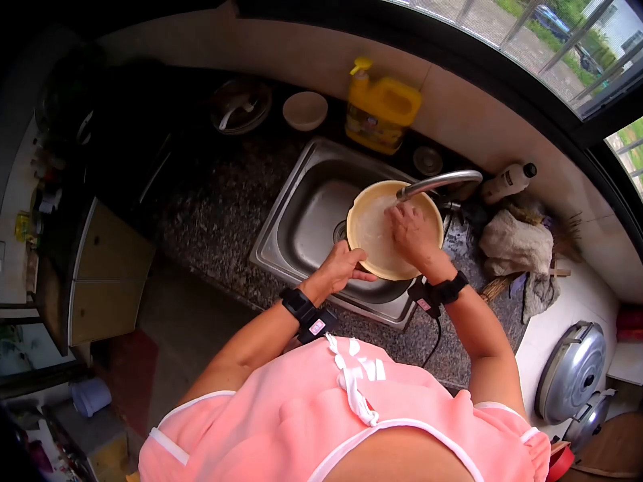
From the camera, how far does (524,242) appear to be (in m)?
0.42

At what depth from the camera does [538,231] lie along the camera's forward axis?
429mm

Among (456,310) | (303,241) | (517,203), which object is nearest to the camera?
(456,310)

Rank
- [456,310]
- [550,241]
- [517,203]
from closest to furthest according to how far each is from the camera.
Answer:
[456,310] → [550,241] → [517,203]

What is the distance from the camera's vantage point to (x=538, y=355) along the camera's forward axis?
48.1cm

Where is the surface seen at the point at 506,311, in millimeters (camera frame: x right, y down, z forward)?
(505, 199, 524)

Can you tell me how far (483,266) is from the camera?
21.15 inches

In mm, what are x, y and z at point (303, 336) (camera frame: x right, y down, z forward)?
(-29, 147, 364)

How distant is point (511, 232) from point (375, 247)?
339mm

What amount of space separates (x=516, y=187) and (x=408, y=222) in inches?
11.65

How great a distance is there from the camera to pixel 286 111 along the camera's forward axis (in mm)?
552

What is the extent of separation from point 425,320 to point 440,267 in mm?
250

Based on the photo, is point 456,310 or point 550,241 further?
point 550,241

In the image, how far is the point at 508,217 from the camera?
47.2 centimetres

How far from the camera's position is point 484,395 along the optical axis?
0.737ft

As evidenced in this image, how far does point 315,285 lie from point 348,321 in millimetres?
200

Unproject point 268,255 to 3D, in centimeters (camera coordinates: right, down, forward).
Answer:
(-12.6, 3.4, 57.9)

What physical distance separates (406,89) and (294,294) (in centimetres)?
41.3

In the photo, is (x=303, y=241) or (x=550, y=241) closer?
(x=550, y=241)

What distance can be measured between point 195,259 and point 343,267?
15.41 inches

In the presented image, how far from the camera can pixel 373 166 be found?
0.62 m

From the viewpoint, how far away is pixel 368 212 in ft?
1.53
